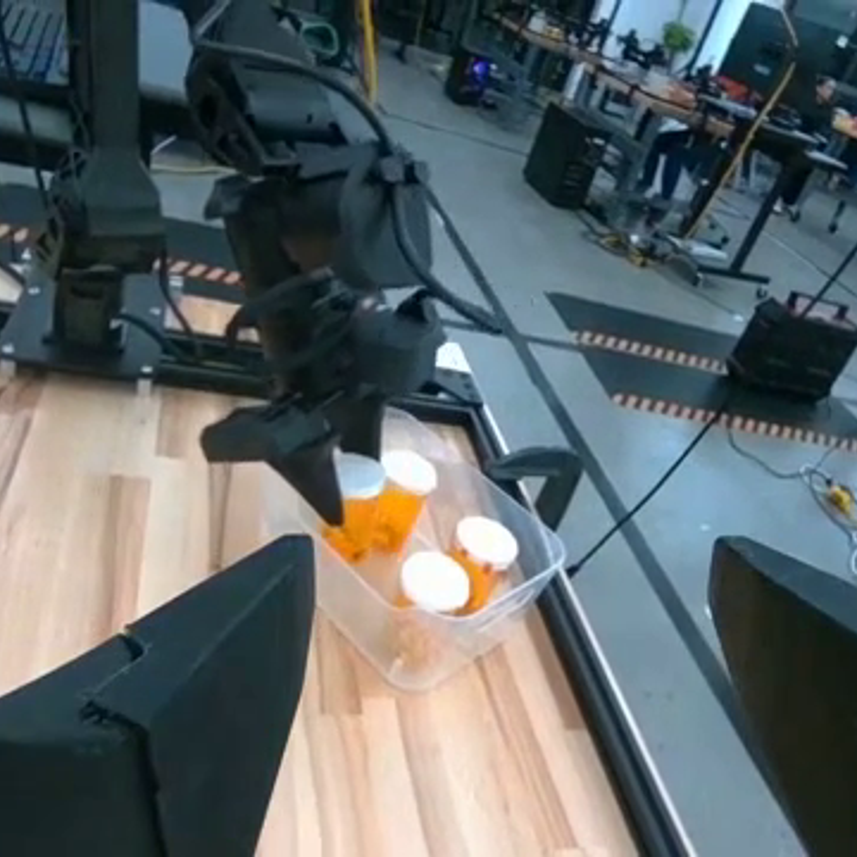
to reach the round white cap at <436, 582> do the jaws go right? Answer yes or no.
no
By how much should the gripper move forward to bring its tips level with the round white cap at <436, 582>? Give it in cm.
33.3 centimeters from the fingertips.
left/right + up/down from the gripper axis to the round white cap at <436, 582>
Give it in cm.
Move the gripper 1.9 centimeters left and 20.7 centimeters down.
